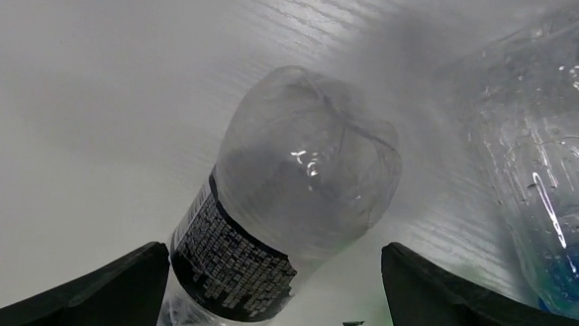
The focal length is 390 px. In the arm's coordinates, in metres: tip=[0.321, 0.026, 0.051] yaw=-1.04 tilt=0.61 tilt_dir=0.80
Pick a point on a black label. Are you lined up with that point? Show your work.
Black label: at (233, 263)
Going straight down, the gripper lands at: (275, 247)
Error right in the picture ≈ -0.011 m
Error up in the picture ≈ 0.002 m
Picture right, in the arm's axes = (cos(yaw), sin(yaw)) = (cos(-1.04), sin(-1.04)) = (0.506, -0.862)
Picture up, in the arm's axes = (-sin(yaw), cos(yaw)) = (0.862, 0.506)
Move = error right * picture right + error up * picture up = -0.011 * (0.506, -0.862) + 0.002 * (0.862, 0.506) = (-0.004, 0.010) m
Target = tip + move = (0.321, 0.026) + (-0.004, 0.010) = (0.317, 0.036) m
Length of the move = sqrt((-0.004)^2 + 0.010^2) = 0.011 m
Lined up (within 0.02 m)? 0.011 < 0.02, so yes
